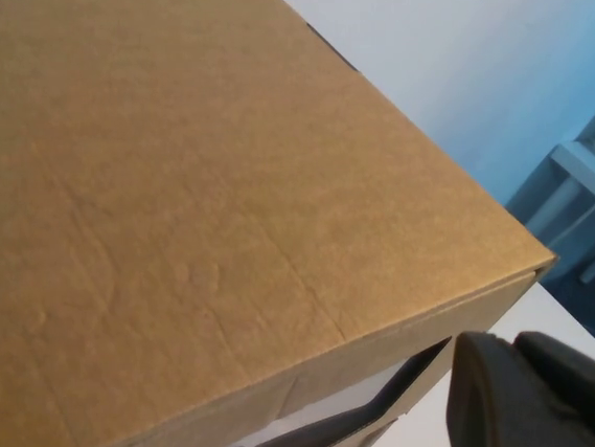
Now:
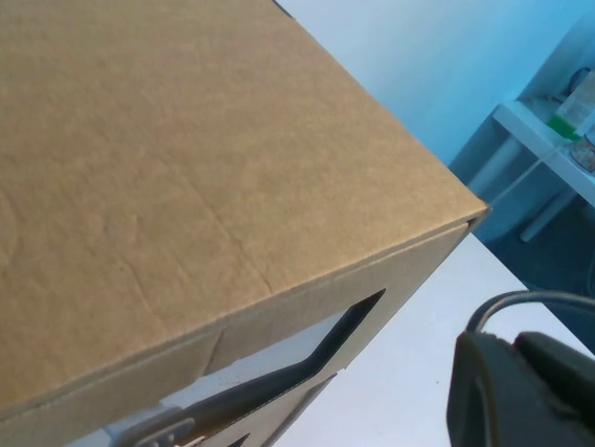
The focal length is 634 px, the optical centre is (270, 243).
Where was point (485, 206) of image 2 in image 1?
[553, 255]
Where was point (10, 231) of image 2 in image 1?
[108, 280]
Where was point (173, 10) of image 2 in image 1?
[247, 68]
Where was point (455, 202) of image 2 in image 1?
[523, 251]
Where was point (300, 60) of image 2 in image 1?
[366, 112]
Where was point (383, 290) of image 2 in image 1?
[449, 337]
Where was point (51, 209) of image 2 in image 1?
[143, 259]
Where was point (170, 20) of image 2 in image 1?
[245, 77]
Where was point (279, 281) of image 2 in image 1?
[352, 329]
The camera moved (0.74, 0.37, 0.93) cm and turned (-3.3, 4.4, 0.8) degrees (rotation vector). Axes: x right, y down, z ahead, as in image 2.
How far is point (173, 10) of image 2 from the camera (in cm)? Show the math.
Same point in image 1: (247, 68)
Lens distortion: small
Without the rotation = (247, 68) rotated by (3.3, -4.4, -0.8) degrees = (194, 28)
Shift in x = 194 - 173 = 21 px
Pixels from centre = 194 - 270 = -76 px
Depth = (focal length * move right - pixels from centre * move ahead) / shift = (634 * 0.74 - (-76) * 0.93) / 21 = (469.16 - (-70.68)) / 21 = 539.84 / 21 = 25.7 cm
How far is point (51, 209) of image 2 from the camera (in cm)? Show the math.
Same point in image 1: (143, 259)
Lens distortion: small
Without the rotation = (143, 259) rotated by (3.3, -4.4, -0.8) degrees = (91, 225)
Shift in x = 91 - 51 = 40 px
Pixels from centre = 91 - 270 = -179 px
Depth = (focal length * move right - pixels from centre * move ahead) / shift = (634 * 0.74 - (-179) * 0.93) / 40 = (469.16 - (-166.47)) / 40 = 635.63 / 40 = 15.9 cm
